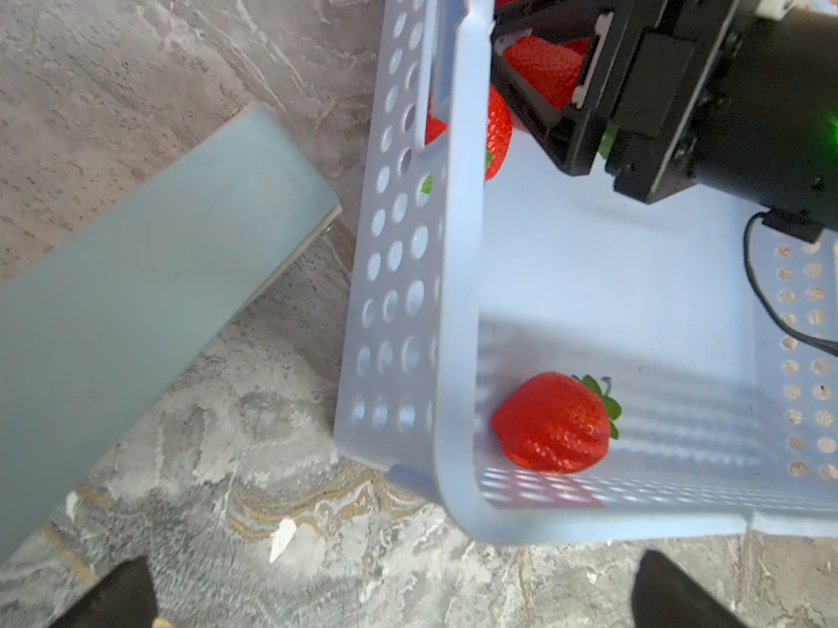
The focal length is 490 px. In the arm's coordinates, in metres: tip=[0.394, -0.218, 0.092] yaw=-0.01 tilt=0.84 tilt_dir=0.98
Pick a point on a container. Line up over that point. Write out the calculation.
Container: pixel (522, 275)
Going straight down, the gripper lands at: (266, 508)
Gap right in the picture ≈ 0.115 m
Gap up in the picture ≈ 0.085 m
Picture right, in the arm's axes = (cos(yaw), sin(yaw)) = (cos(-0.01), sin(-0.01)) = (1.000, -0.010)
Picture up, in the arm's axes = (-sin(yaw), cos(yaw)) = (0.010, 1.000)
Move = gap right · picture right + gap up · picture up = 0.115 · (1.000, -0.010) + 0.085 · (0.010, 1.000) = (0.116, 0.084) m
Goal = tip + move = (0.394, -0.218) + (0.116, 0.084) = (0.510, -0.134) m
Length of the move = √(0.116² + 0.084²) = 0.143 m
Lined up to begin with (within 0.02 m)? 0.143 ≥ 0.02, so no
